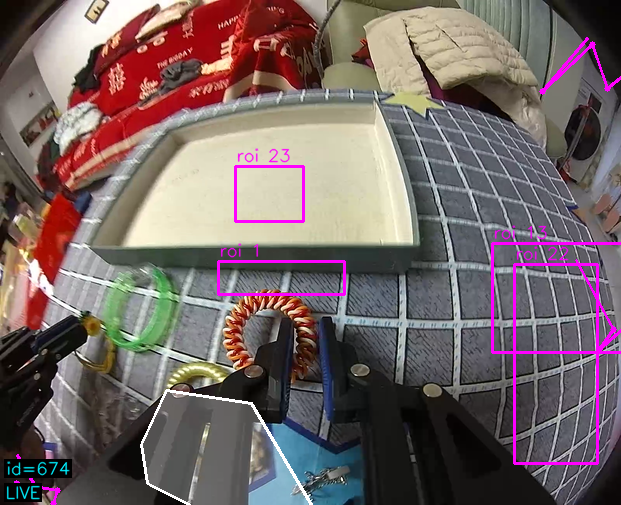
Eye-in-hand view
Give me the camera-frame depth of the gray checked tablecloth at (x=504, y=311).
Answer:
12.7 centimeters
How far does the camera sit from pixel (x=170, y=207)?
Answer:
22.0 centimeters
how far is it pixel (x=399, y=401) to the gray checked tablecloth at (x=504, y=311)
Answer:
13.3 centimeters
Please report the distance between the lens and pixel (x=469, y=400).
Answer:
10.5 centimeters
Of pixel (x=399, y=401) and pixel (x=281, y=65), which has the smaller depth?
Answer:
pixel (x=399, y=401)
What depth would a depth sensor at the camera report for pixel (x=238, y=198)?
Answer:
20.8 centimeters
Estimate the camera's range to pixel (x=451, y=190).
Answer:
18.8 centimeters
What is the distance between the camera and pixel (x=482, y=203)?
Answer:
17.5 centimeters
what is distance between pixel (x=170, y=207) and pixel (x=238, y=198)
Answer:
8.2 centimeters
